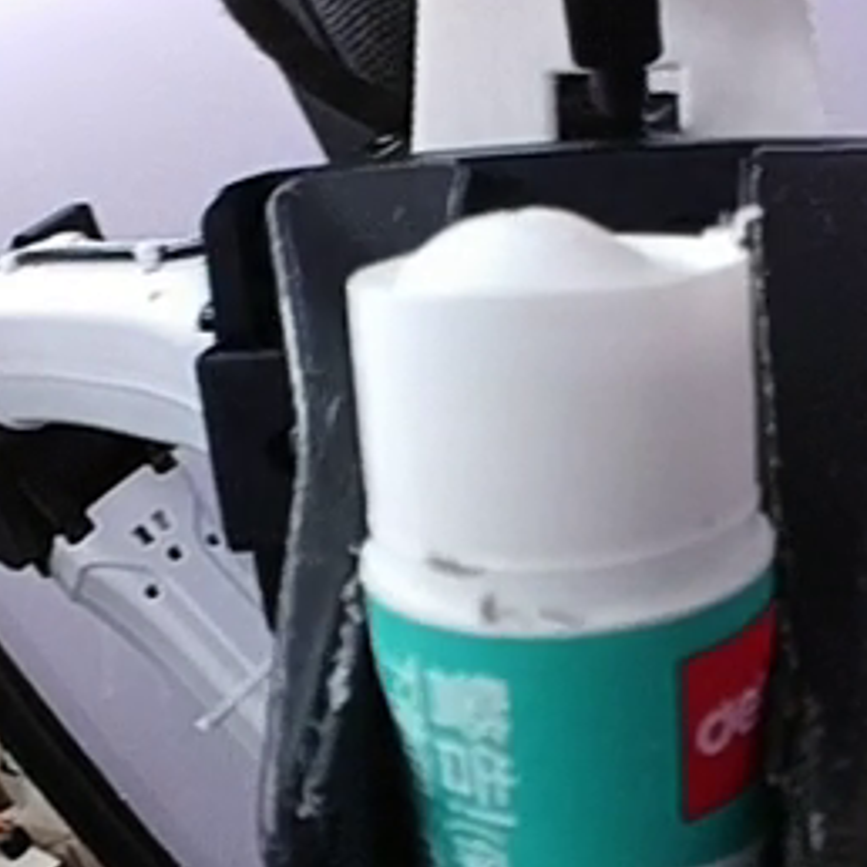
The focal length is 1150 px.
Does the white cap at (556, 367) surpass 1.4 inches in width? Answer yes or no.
no
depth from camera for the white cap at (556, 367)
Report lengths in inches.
~2.0 inches
